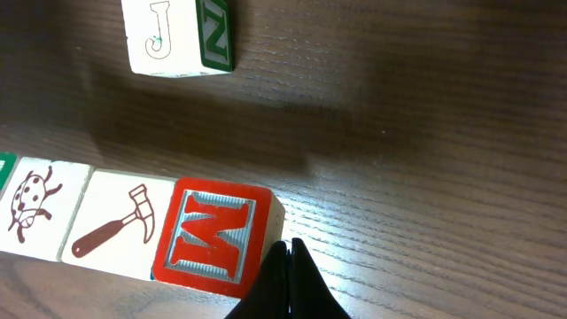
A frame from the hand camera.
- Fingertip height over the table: 4.4 cm
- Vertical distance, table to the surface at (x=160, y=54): 3.1 cm
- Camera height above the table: 12.6 cm
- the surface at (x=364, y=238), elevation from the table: 0.0 cm
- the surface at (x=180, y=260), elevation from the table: 6.5 cm
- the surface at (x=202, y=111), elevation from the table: 0.0 cm
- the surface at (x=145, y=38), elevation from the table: 3.1 cm
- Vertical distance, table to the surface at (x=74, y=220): 6.0 cm
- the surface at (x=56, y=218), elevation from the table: 6.0 cm
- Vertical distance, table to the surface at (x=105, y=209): 5.9 cm
